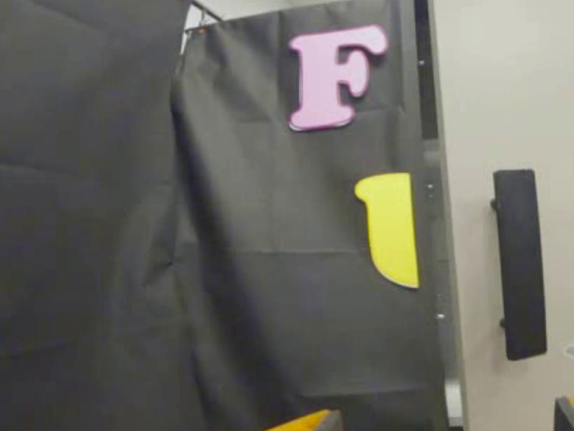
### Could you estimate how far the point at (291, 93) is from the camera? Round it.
~118 centimeters.

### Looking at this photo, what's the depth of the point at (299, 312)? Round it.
~103 centimeters.

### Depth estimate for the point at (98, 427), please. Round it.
~74 centimeters.

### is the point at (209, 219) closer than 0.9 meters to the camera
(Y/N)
N.

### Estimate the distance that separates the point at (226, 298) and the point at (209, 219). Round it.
~23 centimeters.

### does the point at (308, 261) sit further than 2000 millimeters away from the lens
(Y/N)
N.

